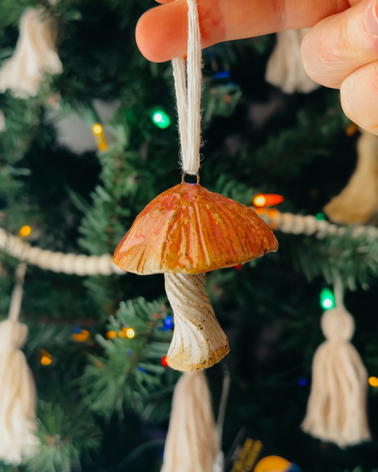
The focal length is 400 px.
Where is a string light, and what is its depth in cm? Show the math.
Location: (267, 199)
Edges: (253, 200), (284, 198)
Apparent size = sqrt((284 - 253)^2 + (200 - 198)^2) = 31 px
True size ≈ 1.6 cm
Depth = focal length * true size / apparent size = 400 * 1.6 / 31 = 20.6 cm
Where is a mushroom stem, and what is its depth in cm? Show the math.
Location: (193, 325)
Edges: (185, 273), (201, 368)
Apparent size = sqrt((201 - 185)^2 + (368 - 273)^2) = 96 px
True size ≈ 3.3 cm
Depth = focal length * true size / apparent size = 400 * 3.3 / 96 = 13.8 cm
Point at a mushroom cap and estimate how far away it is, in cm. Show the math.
Location: (193, 233)
Edges: (118, 244), (268, 227)
Apparent size = sqrt((268 - 118)^2 + (244 - 227)^2) = 151 px
True size ≈ 4.8 cm
Depth = focal length * true size / apparent size = 400 * 4.8 / 151 = 12.7 cm
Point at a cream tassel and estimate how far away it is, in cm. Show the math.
Location: (338, 383)
Edges: (338, 281), (339, 447)
Apparent size = sqrt((339 - 338)^2 + (447 - 281)^2) = 166 px
True size ≈ 9.2 cm
Depth = focal length * true size / apparent size = 400 * 9.2 / 166 = 22.2 cm
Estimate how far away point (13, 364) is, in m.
0.208
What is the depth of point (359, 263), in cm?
20.7
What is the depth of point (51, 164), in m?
0.269
